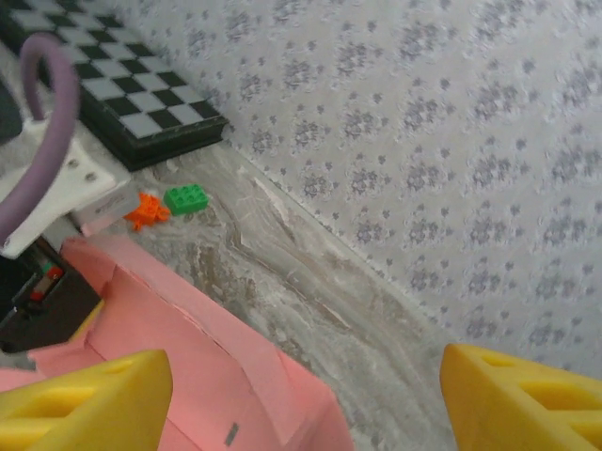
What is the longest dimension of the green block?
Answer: 5.3 cm
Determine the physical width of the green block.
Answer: 3.7 cm
